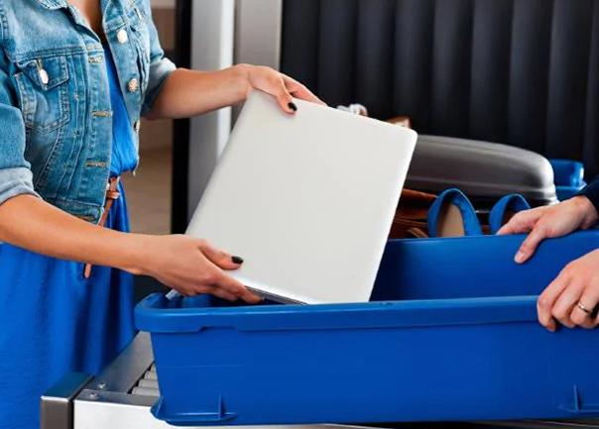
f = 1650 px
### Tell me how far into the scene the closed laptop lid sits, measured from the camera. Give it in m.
1.9 m

